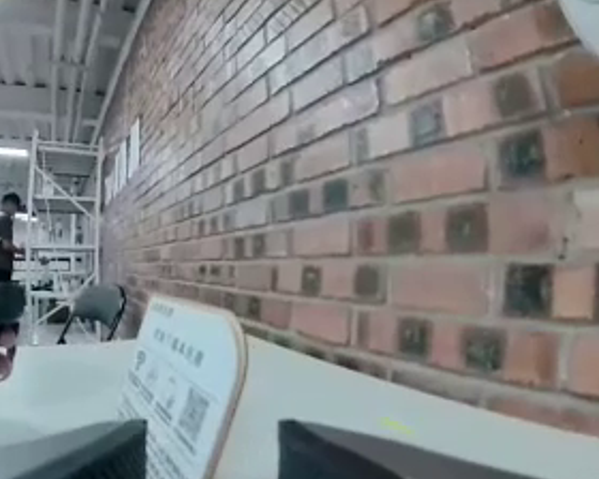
From the lens, point [131, 148] is about 4.9 feet away.
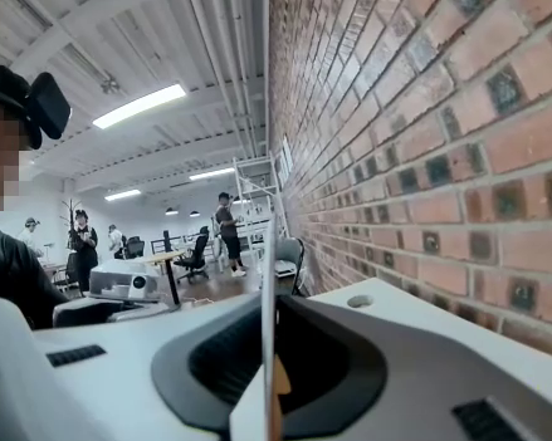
From the lens, point [165, 220] is about 13.5 feet away.
